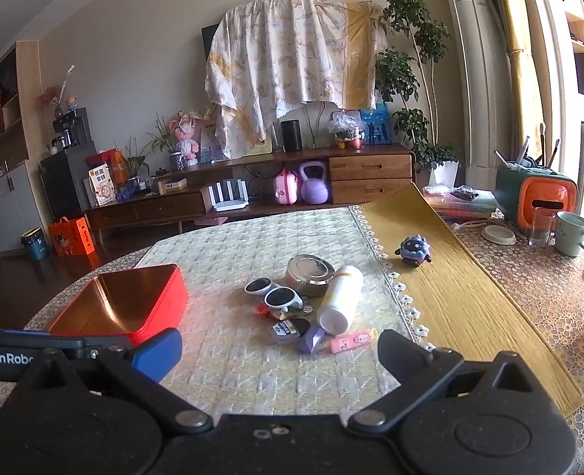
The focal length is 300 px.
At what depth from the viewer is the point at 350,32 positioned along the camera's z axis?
1630mm

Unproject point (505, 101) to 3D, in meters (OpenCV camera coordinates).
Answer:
(1.254, -0.829, 1.322)

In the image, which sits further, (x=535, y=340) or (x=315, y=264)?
(x=315, y=264)

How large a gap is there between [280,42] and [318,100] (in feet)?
1.594

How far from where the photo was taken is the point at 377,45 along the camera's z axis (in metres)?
1.601

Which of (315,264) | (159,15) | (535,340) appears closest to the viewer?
(535,340)

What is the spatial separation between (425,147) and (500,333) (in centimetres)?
159.0

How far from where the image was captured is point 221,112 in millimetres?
1855

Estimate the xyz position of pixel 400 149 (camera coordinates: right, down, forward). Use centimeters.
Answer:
(67.5, -55.8, 175.4)

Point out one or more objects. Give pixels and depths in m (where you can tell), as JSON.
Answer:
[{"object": "glass", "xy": [540, 226]}, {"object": "small tape measure", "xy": [285, 329], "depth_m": 0.368}, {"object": "yellow runner", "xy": [462, 291], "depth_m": 0.408}, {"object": "round metal tin", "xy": [310, 274], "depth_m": 0.450}, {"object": "green mug", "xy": [570, 233]}, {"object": "orange-green holder", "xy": [536, 197], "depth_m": 0.499}]

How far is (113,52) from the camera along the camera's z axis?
6.114 ft

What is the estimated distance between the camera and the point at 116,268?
2.139 feet

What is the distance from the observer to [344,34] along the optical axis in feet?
5.366

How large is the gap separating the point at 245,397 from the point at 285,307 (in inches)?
5.39

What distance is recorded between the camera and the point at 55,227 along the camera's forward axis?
207.8 centimetres

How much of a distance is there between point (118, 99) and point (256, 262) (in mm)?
2355

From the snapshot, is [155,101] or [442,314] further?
[155,101]

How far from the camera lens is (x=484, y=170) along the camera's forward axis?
1.557m
